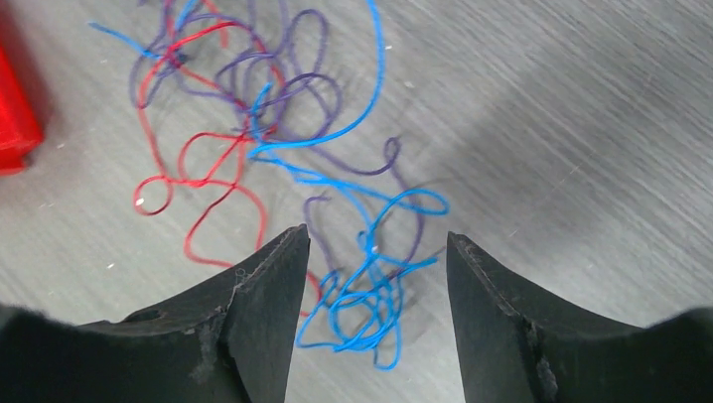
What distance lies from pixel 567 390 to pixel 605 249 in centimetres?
16.7

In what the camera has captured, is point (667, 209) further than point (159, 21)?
No

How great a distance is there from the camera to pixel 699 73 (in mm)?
167

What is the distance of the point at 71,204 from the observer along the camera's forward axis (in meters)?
0.334

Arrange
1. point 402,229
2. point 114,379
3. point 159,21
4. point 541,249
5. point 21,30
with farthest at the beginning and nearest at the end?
point 21,30
point 159,21
point 402,229
point 541,249
point 114,379

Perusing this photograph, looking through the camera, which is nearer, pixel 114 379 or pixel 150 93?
pixel 114 379

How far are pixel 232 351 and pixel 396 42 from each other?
179mm

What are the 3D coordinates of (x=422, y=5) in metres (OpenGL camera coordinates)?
(0.033, 0.096, -0.206)

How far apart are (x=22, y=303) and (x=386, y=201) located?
0.344 meters

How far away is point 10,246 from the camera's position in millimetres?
372

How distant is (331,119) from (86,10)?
191 millimetres

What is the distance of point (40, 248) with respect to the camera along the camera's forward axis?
14.13 inches

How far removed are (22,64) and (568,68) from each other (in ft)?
1.206

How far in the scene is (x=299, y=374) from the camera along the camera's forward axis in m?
0.282

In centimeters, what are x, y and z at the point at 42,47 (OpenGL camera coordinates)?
(-22.1, 10.9, -31.3)

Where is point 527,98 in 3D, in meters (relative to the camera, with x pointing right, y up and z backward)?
(0.081, 0.048, -0.196)

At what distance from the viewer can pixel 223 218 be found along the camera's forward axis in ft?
0.919

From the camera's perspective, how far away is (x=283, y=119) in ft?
0.816

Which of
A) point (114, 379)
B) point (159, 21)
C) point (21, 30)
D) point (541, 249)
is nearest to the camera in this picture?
point (114, 379)

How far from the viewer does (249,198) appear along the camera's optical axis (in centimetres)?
26.9

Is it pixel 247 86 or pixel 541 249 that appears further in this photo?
pixel 247 86

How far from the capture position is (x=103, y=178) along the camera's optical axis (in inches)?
12.40

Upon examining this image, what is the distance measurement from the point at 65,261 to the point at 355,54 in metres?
0.287
